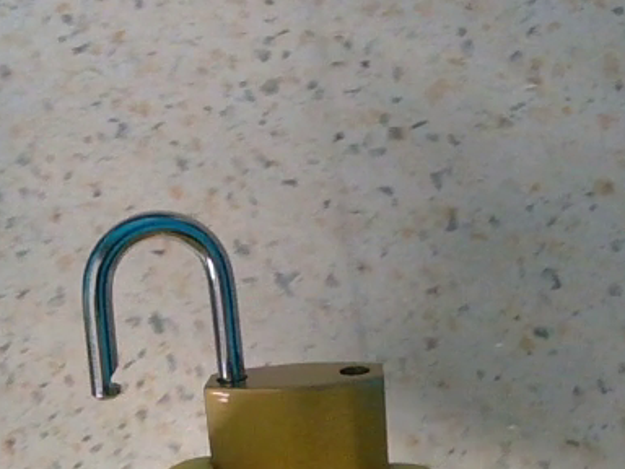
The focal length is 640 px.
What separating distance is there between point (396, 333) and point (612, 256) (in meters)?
0.044

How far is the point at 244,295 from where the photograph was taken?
13.9 centimetres

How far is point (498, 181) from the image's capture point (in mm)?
126

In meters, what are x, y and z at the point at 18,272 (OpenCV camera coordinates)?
(-0.072, 0.009, 0.153)

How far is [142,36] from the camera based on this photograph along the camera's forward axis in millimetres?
146

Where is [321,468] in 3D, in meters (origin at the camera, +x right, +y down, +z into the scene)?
(0.001, 0.030, 0.081)

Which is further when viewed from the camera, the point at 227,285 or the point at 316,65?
the point at 316,65

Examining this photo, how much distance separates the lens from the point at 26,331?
0.153m

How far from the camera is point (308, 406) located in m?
0.081

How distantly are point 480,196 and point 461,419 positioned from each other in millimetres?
45

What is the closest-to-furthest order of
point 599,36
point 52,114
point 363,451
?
1. point 363,451
2. point 599,36
3. point 52,114

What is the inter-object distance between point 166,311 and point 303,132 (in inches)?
1.98

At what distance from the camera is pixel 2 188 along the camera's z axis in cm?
15.5

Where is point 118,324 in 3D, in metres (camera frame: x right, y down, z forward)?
(-0.045, 0.021, 0.146)

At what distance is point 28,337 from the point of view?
0.500 ft

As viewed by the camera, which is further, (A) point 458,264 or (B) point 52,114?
(B) point 52,114

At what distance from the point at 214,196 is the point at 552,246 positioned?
71 mm

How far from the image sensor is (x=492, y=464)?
0.125 m

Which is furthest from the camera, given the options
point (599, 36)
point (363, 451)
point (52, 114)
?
point (52, 114)

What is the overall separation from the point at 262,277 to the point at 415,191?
37mm

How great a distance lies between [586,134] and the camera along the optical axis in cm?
12.2

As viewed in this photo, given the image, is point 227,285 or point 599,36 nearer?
point 227,285

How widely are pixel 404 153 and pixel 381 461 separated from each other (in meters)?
0.067
